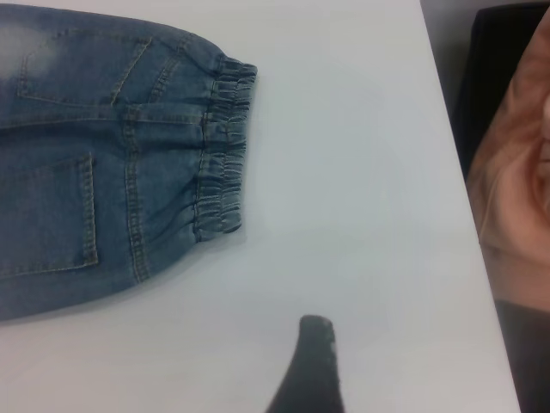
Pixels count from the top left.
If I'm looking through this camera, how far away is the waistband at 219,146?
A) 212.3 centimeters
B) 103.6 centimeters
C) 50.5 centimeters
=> C)
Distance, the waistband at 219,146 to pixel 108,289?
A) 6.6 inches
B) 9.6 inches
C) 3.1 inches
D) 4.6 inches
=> A)
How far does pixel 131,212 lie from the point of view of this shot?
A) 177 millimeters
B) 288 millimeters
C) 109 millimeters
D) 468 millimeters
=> D)
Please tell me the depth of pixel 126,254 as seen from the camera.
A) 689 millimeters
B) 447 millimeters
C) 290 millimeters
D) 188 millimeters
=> B)
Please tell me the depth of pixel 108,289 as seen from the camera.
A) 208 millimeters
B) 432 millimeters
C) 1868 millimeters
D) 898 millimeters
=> B)
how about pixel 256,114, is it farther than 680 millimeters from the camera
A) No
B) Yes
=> A)
